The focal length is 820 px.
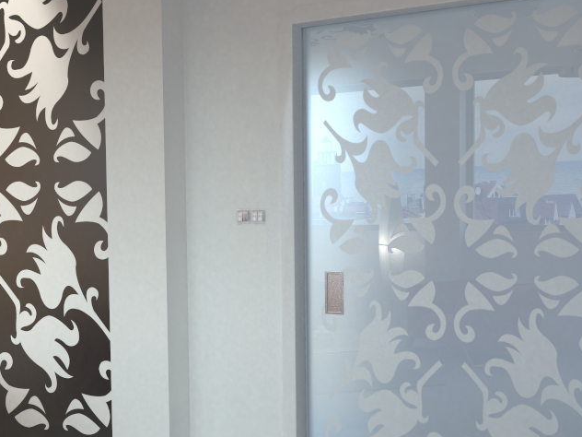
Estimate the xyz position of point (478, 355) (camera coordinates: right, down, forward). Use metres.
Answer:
(0.88, 0.65, 3.91)

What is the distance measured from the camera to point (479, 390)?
391cm

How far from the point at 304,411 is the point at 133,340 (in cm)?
101

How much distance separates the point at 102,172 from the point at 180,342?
1128mm

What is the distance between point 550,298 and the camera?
3753mm

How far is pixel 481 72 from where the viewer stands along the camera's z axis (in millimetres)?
3873

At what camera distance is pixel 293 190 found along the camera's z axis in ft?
13.8

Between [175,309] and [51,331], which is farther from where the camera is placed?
[51,331]

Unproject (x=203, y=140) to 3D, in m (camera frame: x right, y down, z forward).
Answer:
(-0.48, -0.43, 4.47)

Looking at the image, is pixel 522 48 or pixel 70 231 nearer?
pixel 522 48

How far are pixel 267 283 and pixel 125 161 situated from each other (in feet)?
3.40

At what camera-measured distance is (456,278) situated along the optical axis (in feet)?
12.9

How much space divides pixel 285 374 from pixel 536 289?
4.35ft

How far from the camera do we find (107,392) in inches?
190

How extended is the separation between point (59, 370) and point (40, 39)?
206cm

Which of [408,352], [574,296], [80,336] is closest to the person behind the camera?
[574,296]

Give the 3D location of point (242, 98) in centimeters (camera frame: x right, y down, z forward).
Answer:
(-26, -64, 434)

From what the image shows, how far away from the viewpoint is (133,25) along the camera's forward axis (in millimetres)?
4412

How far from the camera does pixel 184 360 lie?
4.51 meters

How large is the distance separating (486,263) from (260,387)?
1.36 m

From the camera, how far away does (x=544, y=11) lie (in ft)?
12.3

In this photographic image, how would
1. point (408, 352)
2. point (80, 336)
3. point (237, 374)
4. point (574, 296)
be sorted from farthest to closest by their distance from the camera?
1. point (80, 336)
2. point (237, 374)
3. point (408, 352)
4. point (574, 296)

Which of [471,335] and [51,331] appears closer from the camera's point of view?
[471,335]
